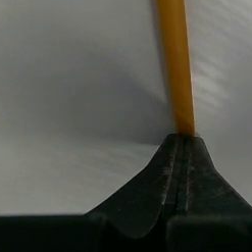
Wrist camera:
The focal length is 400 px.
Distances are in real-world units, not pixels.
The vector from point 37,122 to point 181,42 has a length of 0.06 m.
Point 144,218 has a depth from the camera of 0.08 m.
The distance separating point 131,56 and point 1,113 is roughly 0.05 m.
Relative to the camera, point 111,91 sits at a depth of 0.14 m.
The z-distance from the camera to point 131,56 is 0.13 m.
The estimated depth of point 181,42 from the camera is 0.12 m.
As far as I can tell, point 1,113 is 0.14 m from the camera.
